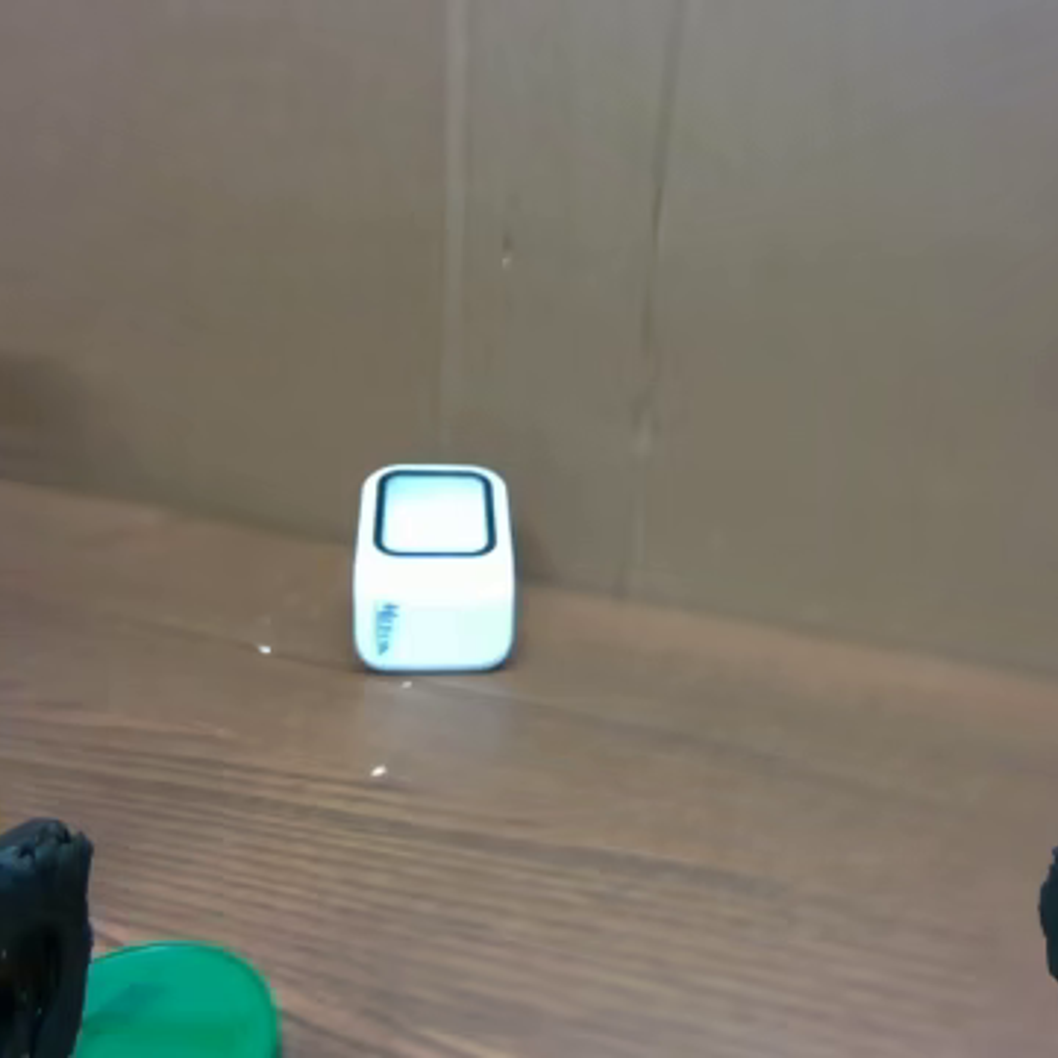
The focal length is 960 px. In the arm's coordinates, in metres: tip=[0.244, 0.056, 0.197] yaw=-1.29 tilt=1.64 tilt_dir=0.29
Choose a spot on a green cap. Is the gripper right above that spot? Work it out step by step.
Green cap: pixel (177, 1000)
Going straight down, the gripper lands: below the picture
Gap right in the picture ≈ -0.093 m
Gap up in the picture ≈ 0.097 m
Picture right, in the arm's axes = (cos(yaw), sin(yaw)) = (cos(-1.29), sin(-1.29)) = (0.277, -0.961)
Picture up, in the arm's axes = (-sin(yaw), cos(yaw)) = (0.961, 0.277)
Move = gap right * picture right + gap up * picture up = -0.093 * (0.277, -0.961) + 0.097 * (0.961, 0.277) = (0.067, 0.116) m
Target = tip + move = (0.244, 0.056) + (0.067, 0.116) = (0.311, 0.172) m
Distance to move = sqrt(0.067^2 + 0.116^2) = 0.134 m
Lined up (within 0.02 m)? 0.134 >= 0.02, so no
